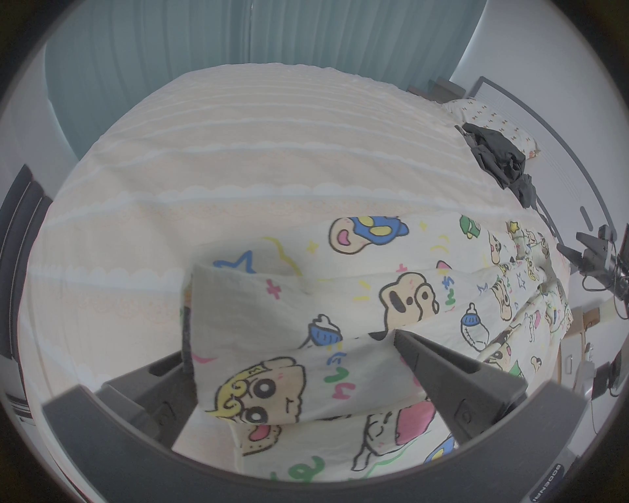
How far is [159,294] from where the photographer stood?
83mm

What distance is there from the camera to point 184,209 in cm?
11.3

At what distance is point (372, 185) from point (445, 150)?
0.305 m

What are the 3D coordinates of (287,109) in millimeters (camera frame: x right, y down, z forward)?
(-42, -233, 227)

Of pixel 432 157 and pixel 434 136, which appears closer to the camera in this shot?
pixel 432 157

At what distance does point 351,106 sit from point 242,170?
0.307m

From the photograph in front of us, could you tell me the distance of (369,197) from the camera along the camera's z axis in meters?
0.149

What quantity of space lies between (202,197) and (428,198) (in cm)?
22.9

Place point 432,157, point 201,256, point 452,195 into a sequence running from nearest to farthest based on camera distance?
point 201,256 → point 452,195 → point 432,157

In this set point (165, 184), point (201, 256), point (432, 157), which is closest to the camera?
point (201, 256)

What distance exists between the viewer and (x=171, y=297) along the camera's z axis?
3.31 inches

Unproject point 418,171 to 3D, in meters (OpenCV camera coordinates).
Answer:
(0.143, -0.109, 0.195)

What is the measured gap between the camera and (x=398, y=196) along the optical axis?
0.519 ft

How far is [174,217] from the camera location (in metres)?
0.109

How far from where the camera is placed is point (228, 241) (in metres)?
0.107

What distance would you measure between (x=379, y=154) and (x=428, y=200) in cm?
8.7

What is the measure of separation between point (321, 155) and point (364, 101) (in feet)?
1.123

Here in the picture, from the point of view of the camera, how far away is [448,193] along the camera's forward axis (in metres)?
0.188

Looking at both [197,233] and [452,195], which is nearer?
[197,233]

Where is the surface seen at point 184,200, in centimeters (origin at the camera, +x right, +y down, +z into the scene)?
(-10.6, -4.2, 11.7)

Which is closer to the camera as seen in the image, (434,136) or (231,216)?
(231,216)

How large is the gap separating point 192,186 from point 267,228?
85mm

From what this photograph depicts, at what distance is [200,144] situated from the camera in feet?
0.511
